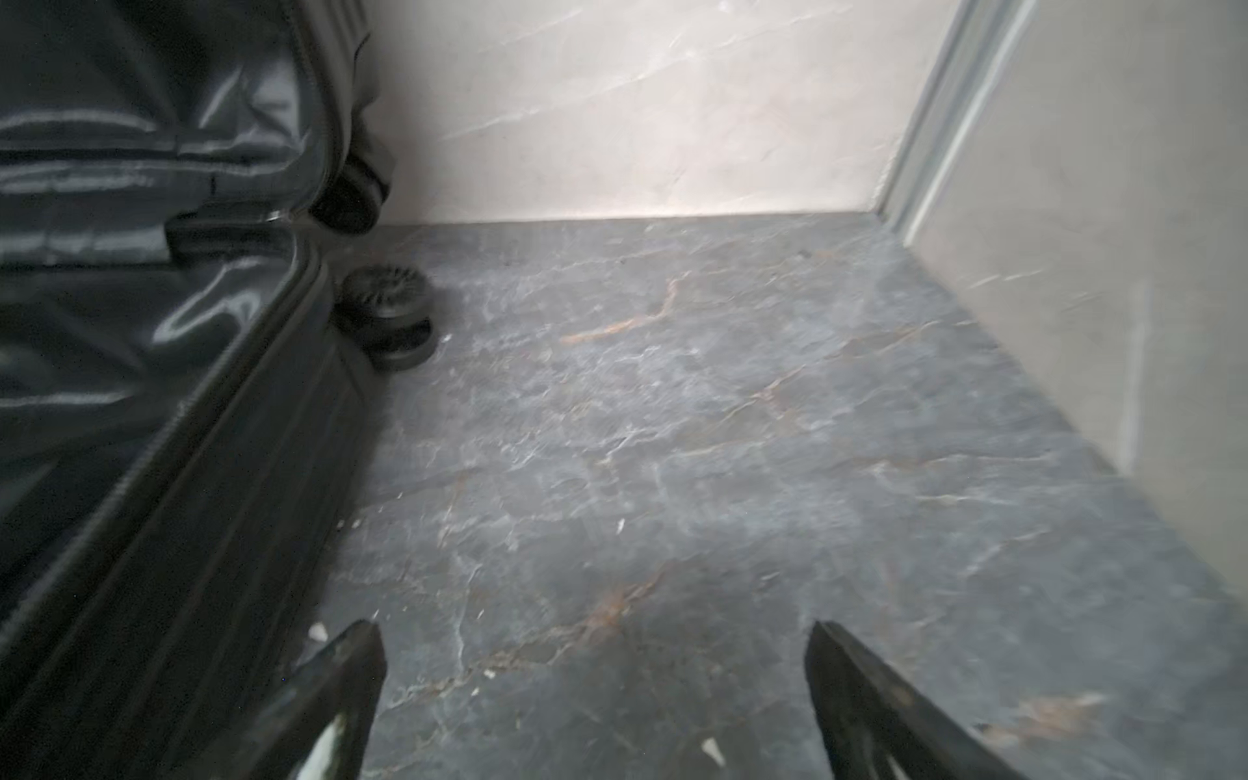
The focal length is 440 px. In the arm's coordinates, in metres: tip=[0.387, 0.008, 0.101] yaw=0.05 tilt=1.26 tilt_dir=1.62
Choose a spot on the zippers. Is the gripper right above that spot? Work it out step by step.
Zippers: pixel (151, 455)
Spot straight below the gripper: (608, 731)
Error right in the image ≈ -0.125 m
Error up in the image ≈ 0.040 m
Image right, in the arm's axes = (cos(yaw), sin(yaw)) = (cos(0.05), sin(0.05)) = (0.999, 0.050)
Image up, in the arm's axes = (-sin(yaw), cos(yaw)) = (-0.050, 0.999)
Move = error right · image right + error up · image up = -0.125 · (0.999, 0.050) + 0.040 · (-0.050, 0.999) = (-0.127, 0.034) m
New position = tip + move = (0.387, 0.008) + (-0.127, 0.034) = (0.260, 0.042) m
Distance to move = √((-0.127)² + 0.034²) = 0.131 m
Lined up (within 0.02 m)? 0.131 ≥ 0.02, so no
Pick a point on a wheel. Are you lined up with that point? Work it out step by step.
Wheel: pixel (389, 313)
Spot straight below the gripper: (608, 731)
Error right in the image ≈ -0.127 m
Error up in the image ≈ 0.176 m
Image right, in the arm's axes = (cos(yaw), sin(yaw)) = (cos(0.05), sin(0.05)) = (0.999, 0.050)
Image up, in the arm's axes = (-sin(yaw), cos(yaw)) = (-0.050, 0.999)
Move = error right · image right + error up · image up = -0.127 · (0.999, 0.050) + 0.176 · (-0.050, 0.999) = (-0.136, 0.169) m
New position = tip + move = (0.387, 0.008) + (-0.136, 0.169) = (0.251, 0.177) m
Distance to move = √((-0.136)² + 0.169²) = 0.217 m
Lined up (within 0.02 m)? 0.217 ≥ 0.02, so no
